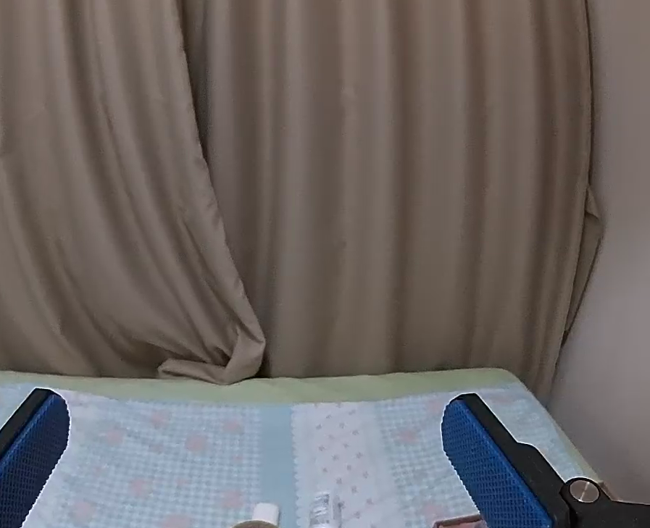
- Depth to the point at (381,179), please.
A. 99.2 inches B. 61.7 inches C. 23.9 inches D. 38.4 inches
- D
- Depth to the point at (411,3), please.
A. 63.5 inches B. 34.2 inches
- B
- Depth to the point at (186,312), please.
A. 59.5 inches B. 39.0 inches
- B
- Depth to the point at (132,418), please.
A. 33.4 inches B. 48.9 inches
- A
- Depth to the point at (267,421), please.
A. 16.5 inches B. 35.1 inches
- B
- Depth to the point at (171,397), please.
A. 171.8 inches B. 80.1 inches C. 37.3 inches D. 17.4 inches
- C
